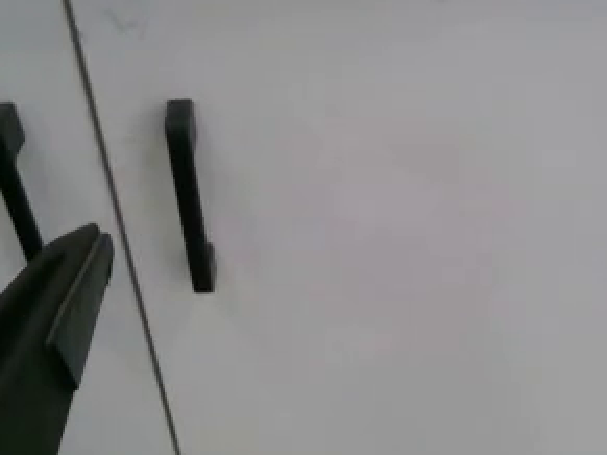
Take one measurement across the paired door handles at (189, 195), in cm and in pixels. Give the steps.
Physical size ≈ 9.6 cm
Opposite edges: (176, 101), (204, 291)
Size in pixels = sqrt((204 - 176)^2 + (291 - 101)^2) = 192 px
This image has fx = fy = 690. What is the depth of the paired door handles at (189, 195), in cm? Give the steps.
Distance from the camera = focal length * physical size / size in pixels = 690 * 9.6 / 192 = 34.5 cm
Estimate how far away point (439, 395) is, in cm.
43.1
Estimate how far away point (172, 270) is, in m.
0.367
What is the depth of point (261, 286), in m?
0.375
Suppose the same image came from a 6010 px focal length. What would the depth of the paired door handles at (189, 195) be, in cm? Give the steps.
Distance from the camera = focal length * physical size / size in pixels = 6010 * 9.6 / 192 = 300.5 cm
